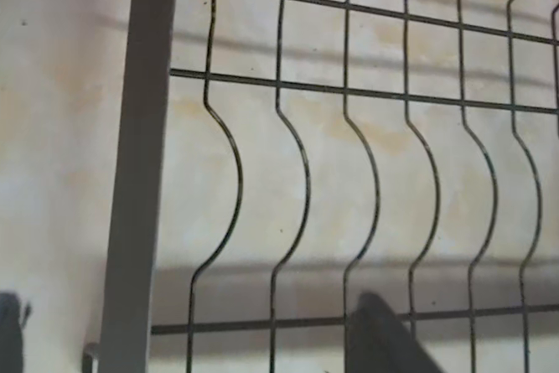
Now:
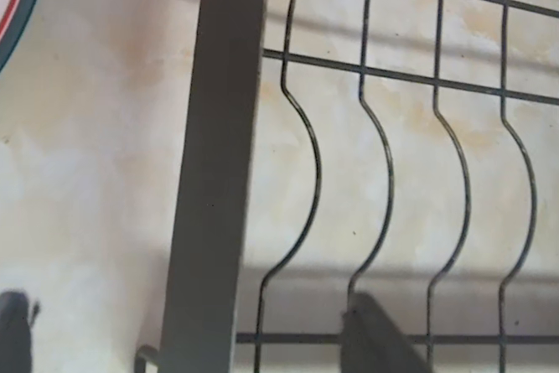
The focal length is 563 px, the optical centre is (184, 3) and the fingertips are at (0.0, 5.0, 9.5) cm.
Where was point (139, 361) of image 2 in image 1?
[86, 358]
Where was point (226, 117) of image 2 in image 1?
[144, 134]
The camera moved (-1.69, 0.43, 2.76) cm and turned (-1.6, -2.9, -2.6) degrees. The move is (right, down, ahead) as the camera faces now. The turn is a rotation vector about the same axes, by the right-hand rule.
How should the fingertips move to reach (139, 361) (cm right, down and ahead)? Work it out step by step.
Match in image 1: (86, 358)
Lens distortion: small
Corrected for the turn = (86, 358) rotated by (1.6, 2.9, 2.6) degrees = (101, 330)
Parallax in x = 101 - 139 = -38 px
Pixels from centre = 101 - 184 = -83 px
Depth = (focal length * move right - pixels from centre * move ahead) / parallax = (563 * (-1.69) - (-83) * 2.76) / (-38) = (-951.47 - (-229.08)) / (-38) = -722.39 / (-38) = 19.0 cm
Right of the camera ~ -1.5 cm
Down from the camera ~ 11.3 cm
Offset = (right, down, depth) - fingertips = (-1.5, 11.3, 19.0) - (0.0, 5.0, 9.5) = (-1.5, 6.3, 9.5) cm
Is that point where the fingertips would close? no
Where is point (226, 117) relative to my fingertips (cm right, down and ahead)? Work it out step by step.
Match in image 1: (144, 134)
Lens distortion: small
Corrected for the turn = (144, 134) rotated by (1.6, 2.9, 2.6) degrees = (167, 116)
Parallax in x = 167 - 226 = -59 px
Pixels from centre = 167 - 184 = -17 px
Depth = (focal length * move right - pixels from centre * move ahead) / parallax = (563 * (-1.69) - (-17) * 2.76) / (-59) = (-951.47 - (-46.92)) / (-59) = -904.55 / (-59) = 15.3 cm
Right of the camera ~ 1.1 cm
Down from the camera ~ 2.9 cm
Offset = (right, down, depth) - fingertips = (1.1, 2.9, 15.3) - (0.0, 5.0, 9.5) = (1.1, -2.1, 5.8) cm
Is that point where the fingertips would close? no
